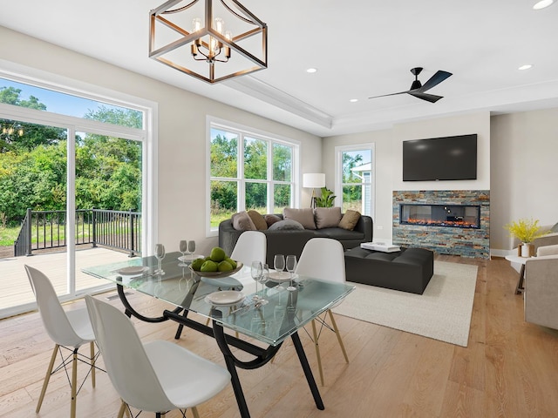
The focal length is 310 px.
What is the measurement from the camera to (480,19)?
2881 mm

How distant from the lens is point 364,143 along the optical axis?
7184mm

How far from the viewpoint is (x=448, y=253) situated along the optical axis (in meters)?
5.80

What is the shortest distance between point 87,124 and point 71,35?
0.88m

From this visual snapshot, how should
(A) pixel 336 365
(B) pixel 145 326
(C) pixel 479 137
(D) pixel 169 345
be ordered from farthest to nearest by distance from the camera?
(C) pixel 479 137, (B) pixel 145 326, (A) pixel 336 365, (D) pixel 169 345

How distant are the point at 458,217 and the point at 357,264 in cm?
311

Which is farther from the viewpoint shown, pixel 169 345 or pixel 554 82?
pixel 554 82

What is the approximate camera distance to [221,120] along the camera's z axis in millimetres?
4918

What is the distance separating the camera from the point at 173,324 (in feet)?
8.77

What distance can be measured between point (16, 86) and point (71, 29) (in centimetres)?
78

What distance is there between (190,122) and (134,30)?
1.60 meters

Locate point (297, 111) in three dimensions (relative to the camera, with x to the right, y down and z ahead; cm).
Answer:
(35, -181, 564)

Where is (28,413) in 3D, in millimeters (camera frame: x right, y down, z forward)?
(-1331, 1086, 1621)

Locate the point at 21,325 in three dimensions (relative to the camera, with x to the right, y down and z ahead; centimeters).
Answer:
(-227, 103, 269)

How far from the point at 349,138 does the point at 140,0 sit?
569 centimetres

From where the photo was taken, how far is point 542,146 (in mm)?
5285

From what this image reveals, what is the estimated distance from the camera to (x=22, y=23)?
270cm

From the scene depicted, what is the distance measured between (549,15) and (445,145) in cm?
304

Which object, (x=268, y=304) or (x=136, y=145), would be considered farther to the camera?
(x=136, y=145)

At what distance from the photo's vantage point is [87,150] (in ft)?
11.3

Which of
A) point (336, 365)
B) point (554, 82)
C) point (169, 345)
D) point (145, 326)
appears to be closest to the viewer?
point (169, 345)

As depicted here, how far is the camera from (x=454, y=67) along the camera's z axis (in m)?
4.00

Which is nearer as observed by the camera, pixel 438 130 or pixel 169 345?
pixel 169 345
